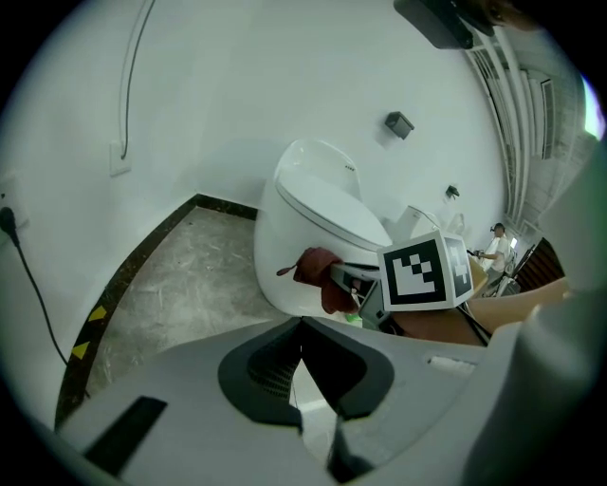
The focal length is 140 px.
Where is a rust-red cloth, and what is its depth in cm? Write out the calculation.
Location: (315, 264)
Edges: (299, 259), (354, 301)
Size in the image = √((354 − 299)² + (301 − 259)²) = 69 px
True size ≈ 12.6 cm
Distance = focal length × true size / size in the image = 140 × 12.6 / 69 = 25.6 cm
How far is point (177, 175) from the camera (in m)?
0.537
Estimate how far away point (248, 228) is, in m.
0.903
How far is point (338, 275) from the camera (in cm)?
22.2
